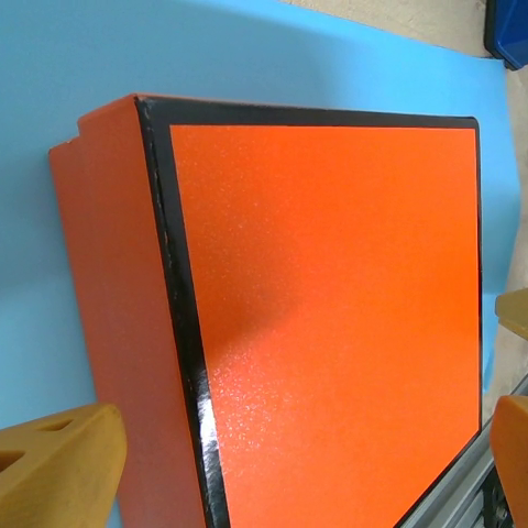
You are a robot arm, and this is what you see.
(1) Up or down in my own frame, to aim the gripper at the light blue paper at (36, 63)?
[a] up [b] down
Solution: a
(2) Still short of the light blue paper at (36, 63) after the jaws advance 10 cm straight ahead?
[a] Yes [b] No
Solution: b
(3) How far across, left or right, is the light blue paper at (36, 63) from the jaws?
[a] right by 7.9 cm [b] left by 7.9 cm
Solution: b
